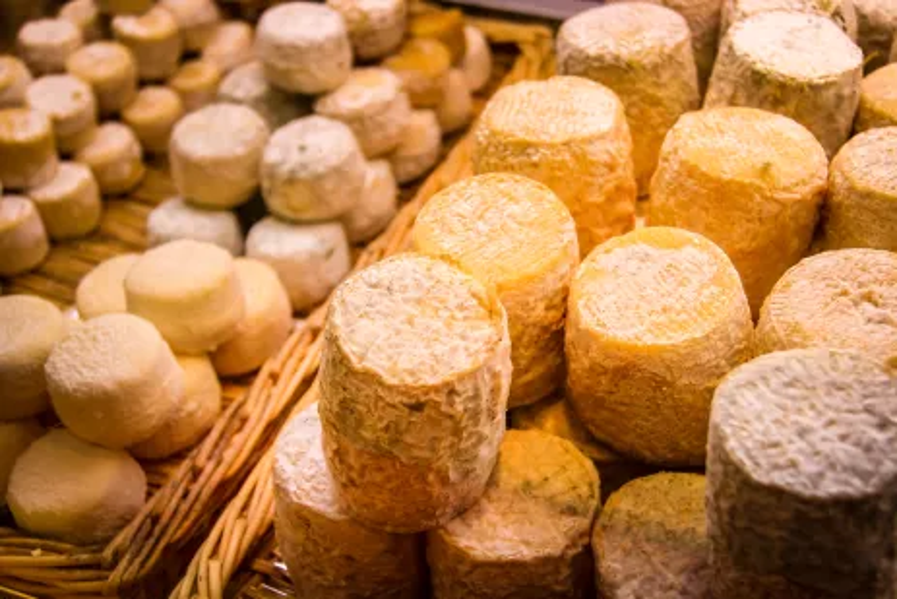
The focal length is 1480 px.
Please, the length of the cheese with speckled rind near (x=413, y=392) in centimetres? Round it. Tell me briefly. 9 centimetres or so.
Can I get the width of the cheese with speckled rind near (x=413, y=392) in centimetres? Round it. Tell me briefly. The cheese with speckled rind near (x=413, y=392): about 6 centimetres.
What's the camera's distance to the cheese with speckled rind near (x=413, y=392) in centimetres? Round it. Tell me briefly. 48 centimetres from the camera.
